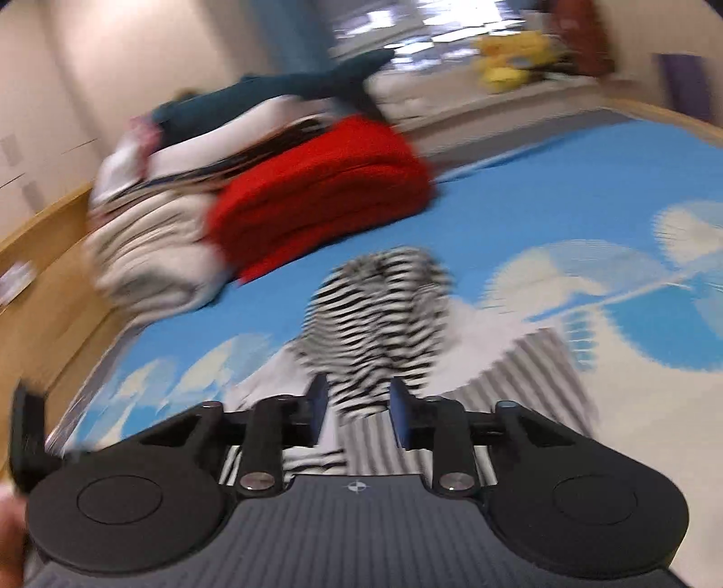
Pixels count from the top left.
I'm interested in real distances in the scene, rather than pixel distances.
Prompt: Distance from the spot at x=344, y=51 to the spot at x=330, y=133? A rough figure will do. Reply in plain English.
Response: About 1354 mm, straight-line.

Prompt: Distance from the spot at x=601, y=320 to the spot at x=345, y=307? A rough figure will do. Reply in plain English.
Response: About 380 mm, straight-line.

Prompt: Distance from the spot at x=415, y=139 to the spot at x=593, y=256? A rough figure will do. Reply in plain English.
Response: About 900 mm, straight-line.

Prompt: Which is the more faraway one, the spot at x=344, y=51 or the spot at x=601, y=320? Reply in plain English.
Response: The spot at x=344, y=51.

Prompt: Given the spot at x=330, y=133 and the spot at x=593, y=256, return the one closer to the camera. Reply in plain English.
Response: The spot at x=593, y=256, by the look of it.

Prompt: What's the camera depth reading for the spot at x=345, y=289? A rough figure will do. Reply in plain English.
Response: It's 555 mm away.

Prompt: When you look at this photo, can you tell me which of the two, the spot at x=415, y=139 or the spot at x=345, y=307, is positioned farther away from the camera that took it? Reply in plain English.
Response: I think the spot at x=415, y=139.

